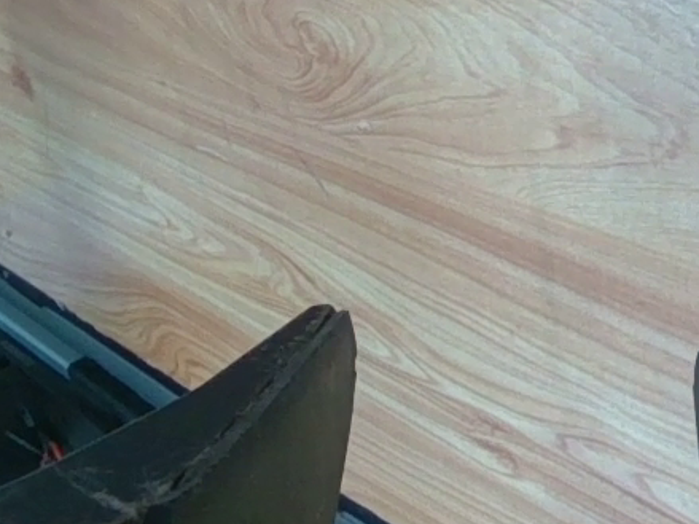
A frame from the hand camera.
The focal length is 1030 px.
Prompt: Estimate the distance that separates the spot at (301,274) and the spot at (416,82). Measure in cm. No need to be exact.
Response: 10 centimeters

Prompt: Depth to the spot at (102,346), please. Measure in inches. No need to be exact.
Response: 19 inches

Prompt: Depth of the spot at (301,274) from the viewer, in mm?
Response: 326 millimeters

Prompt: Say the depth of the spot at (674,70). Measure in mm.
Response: 187 millimeters

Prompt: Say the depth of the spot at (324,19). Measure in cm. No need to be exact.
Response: 26 centimeters

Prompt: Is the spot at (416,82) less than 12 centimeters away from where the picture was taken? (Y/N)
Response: N

